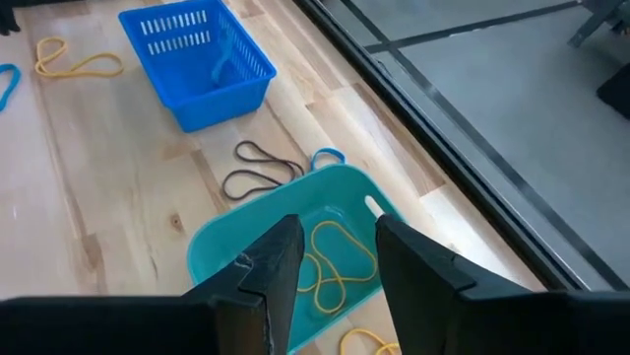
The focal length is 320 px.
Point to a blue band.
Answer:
[327, 156]

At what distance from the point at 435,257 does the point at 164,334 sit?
5.9 cm

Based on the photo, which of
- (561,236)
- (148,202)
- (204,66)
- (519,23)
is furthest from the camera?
(519,23)

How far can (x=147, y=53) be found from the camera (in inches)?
14.71

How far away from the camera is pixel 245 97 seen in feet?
1.071

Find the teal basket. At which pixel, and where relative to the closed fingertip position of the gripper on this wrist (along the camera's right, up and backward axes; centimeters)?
(264, 219), offset (-5.1, -1.7, -15.6)

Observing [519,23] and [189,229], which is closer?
[189,229]

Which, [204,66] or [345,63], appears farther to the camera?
[345,63]

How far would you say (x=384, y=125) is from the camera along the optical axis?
38.4 cm

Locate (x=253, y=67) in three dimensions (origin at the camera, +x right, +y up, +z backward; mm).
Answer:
(-66, 120, -354)

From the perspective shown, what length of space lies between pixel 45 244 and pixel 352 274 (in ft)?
0.831

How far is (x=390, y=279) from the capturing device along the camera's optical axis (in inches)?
3.56

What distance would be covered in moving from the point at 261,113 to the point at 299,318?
0.220 meters

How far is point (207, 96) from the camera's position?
293 mm

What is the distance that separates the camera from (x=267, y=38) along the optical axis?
1.444 ft

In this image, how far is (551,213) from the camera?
140.7 cm

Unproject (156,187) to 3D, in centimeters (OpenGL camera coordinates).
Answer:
(-14.6, -1.1, -29.7)

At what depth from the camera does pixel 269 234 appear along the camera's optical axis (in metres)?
0.087

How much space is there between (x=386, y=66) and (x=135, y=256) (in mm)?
1758
